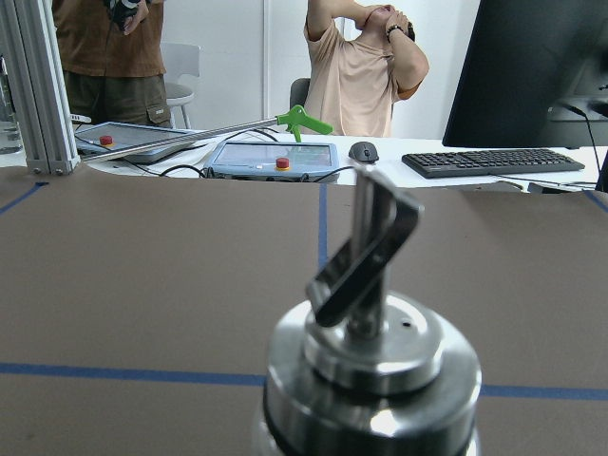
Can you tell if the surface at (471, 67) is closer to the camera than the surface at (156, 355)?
Nope.
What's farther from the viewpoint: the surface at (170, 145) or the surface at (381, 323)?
The surface at (170, 145).
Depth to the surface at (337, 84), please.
163cm.
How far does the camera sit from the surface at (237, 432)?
28cm.
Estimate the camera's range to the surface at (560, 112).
76cm.
